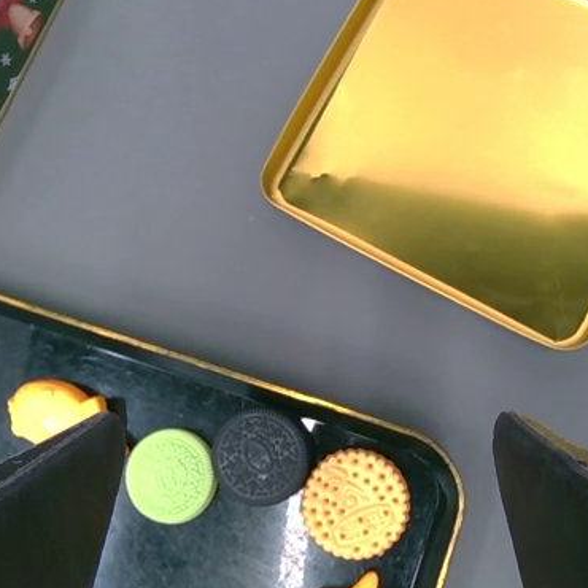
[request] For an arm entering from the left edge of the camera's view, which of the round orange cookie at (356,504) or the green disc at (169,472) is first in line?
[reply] the green disc
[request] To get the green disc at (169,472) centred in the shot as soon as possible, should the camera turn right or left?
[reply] left
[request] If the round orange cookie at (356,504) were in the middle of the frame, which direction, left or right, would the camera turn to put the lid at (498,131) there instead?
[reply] right
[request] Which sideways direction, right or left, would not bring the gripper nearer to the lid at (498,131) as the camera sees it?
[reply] left
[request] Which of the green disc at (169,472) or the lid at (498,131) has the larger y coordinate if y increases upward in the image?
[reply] the lid
